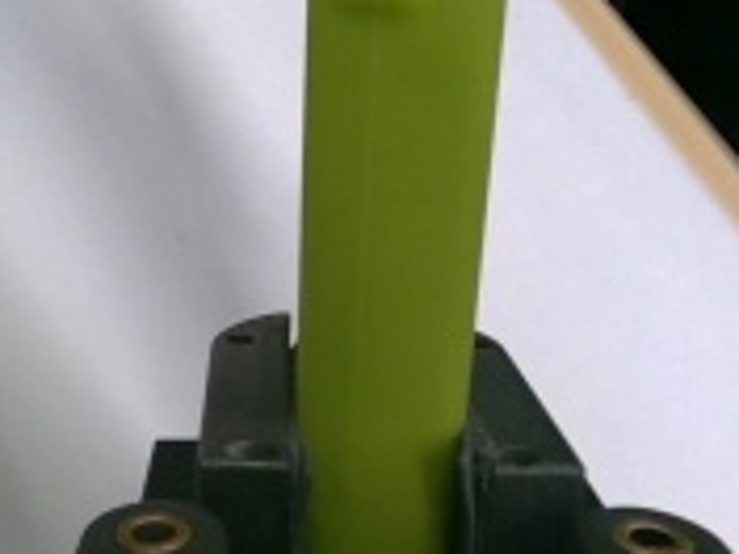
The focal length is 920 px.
Measured in 3D, the distance from pixel (434, 551) to the case at (400, 241) is 28 mm.
Along the camera's viewing axis, the case at (400, 241) is 74 mm out.
Depth comparison of pixel (480, 484) and pixel (128, 405): the farther is pixel (128, 405).
The direct distance between pixel (480, 484) and pixel (400, 514) works out to 8 mm.
The range from the camera to pixel (434, 551) is 80 mm.
